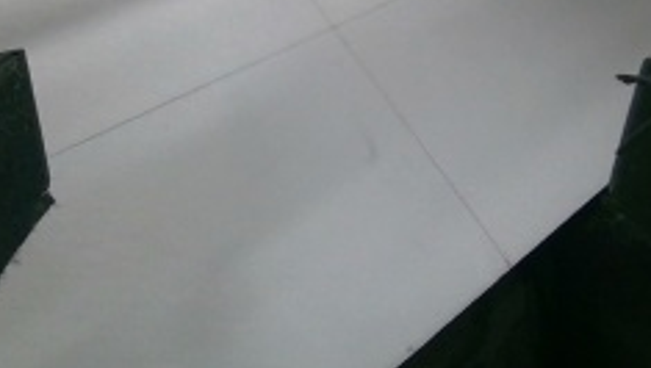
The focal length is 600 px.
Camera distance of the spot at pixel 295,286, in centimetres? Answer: 18.4 centimetres
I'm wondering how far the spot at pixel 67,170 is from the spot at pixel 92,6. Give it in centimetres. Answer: 6.0 centimetres
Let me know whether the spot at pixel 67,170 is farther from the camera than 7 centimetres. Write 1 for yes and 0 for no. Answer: 1
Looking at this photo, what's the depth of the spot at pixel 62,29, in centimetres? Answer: 18.6 centimetres
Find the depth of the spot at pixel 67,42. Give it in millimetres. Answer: 186 millimetres
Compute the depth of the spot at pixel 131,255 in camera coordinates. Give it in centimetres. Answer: 16.9 centimetres
